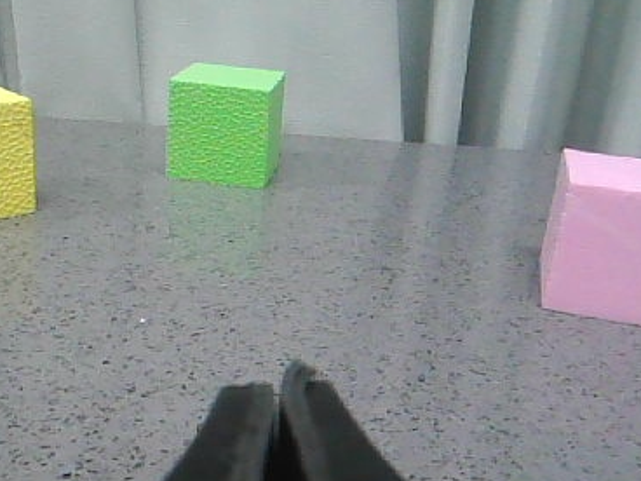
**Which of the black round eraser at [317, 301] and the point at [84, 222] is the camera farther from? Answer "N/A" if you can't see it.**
N/A

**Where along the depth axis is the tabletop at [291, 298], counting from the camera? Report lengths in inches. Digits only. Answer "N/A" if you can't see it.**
14.7

